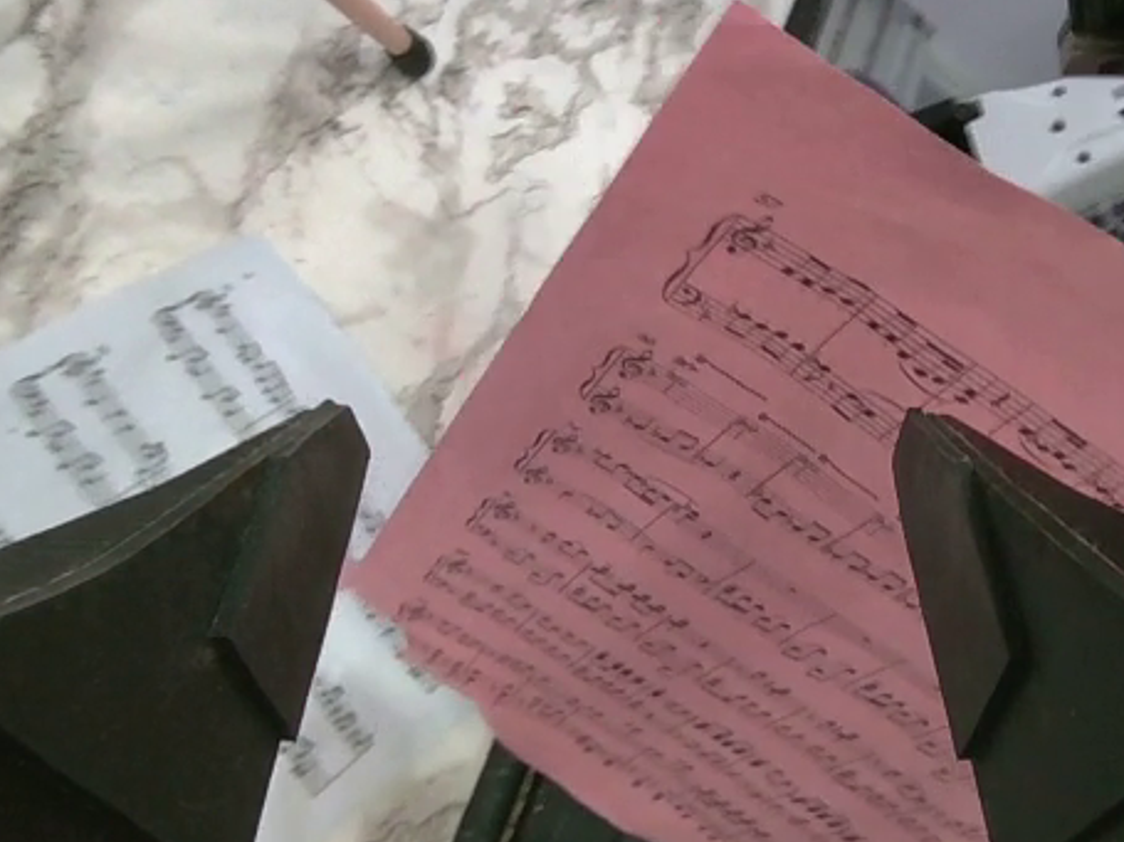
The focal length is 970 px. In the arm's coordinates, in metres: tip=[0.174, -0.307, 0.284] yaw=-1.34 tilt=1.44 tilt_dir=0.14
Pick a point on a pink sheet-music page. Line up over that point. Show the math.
Pink sheet-music page: at (643, 554)
Where the gripper would land: (234, 688)
Gap right in the image: about 0.046 m
Gap up in the image: about 0.007 m
Image right, in the arm's axes = (cos(yaw), sin(yaw)) = (cos(-1.34), sin(-1.34)) = (0.229, -0.973)
Image up, in the arm's axes = (-sin(yaw), cos(yaw)) = (0.973, 0.229)
Move = gap right * image right + gap up * image up = 0.046 * (0.229, -0.973) + 0.007 * (0.973, 0.229) = (0.017, -0.043) m
Target = tip + move = (0.174, -0.307) + (0.017, -0.043) = (0.191, -0.350) m
Length of the move = sqrt(0.017^2 + (-0.043)^2) = 0.046 m
Lined up before moving (within 0.02 m)? 0.046 >= 0.02, so no
